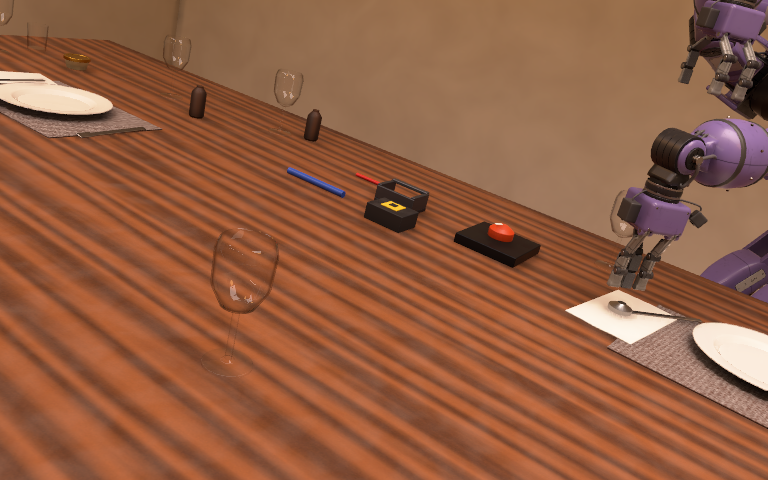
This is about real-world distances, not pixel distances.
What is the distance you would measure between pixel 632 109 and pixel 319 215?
2196mm

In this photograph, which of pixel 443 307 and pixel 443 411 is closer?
pixel 443 411

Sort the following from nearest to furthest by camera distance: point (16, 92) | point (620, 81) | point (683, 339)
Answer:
1. point (683, 339)
2. point (16, 92)
3. point (620, 81)

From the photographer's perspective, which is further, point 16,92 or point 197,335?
point 16,92

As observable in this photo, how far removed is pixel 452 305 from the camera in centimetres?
119.1

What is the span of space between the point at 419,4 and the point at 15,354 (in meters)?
3.19

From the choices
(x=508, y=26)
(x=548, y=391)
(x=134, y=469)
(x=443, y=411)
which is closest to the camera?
(x=134, y=469)

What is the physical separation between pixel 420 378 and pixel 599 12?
2.68 m

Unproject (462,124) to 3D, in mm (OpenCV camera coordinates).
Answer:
(402, -591, 3636)

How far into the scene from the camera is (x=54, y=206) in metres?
1.19

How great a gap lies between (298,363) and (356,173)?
888mm

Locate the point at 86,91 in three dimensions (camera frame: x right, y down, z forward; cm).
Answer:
(-76.0, -38.0, 181.6)

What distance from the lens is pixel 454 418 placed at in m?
0.89

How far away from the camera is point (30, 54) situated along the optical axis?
2132 mm

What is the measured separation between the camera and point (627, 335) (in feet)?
4.03

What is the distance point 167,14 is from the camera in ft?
14.79

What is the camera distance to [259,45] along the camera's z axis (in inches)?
167.78

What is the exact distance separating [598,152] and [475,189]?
63.21 inches

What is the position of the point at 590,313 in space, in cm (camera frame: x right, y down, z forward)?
(37.4, 13.3, 128.6)

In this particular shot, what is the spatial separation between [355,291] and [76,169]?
2.042ft

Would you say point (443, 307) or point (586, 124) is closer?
point (443, 307)

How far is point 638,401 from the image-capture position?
1.04 meters

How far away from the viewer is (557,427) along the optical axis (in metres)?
0.92
